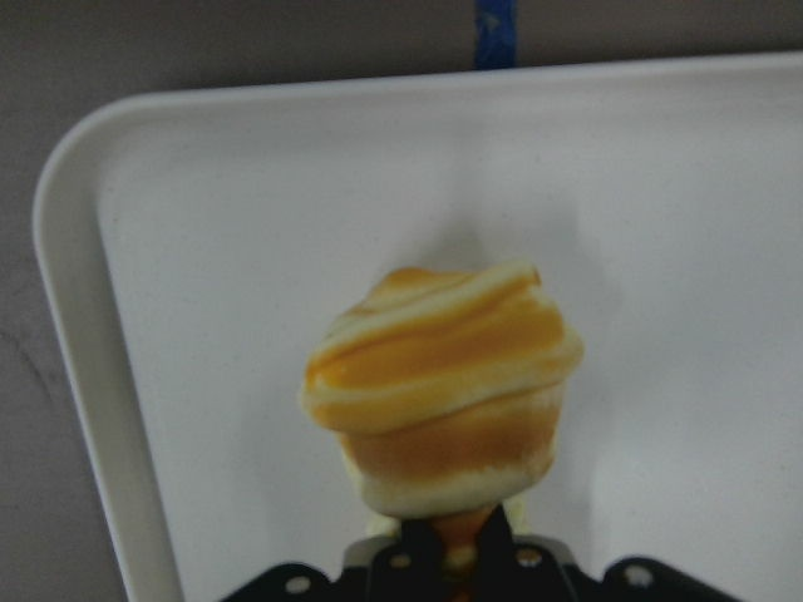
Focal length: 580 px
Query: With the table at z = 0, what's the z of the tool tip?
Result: 0.6 inches
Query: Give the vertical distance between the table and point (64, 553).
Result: 0.0 inches
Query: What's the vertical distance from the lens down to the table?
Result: 5.9 inches
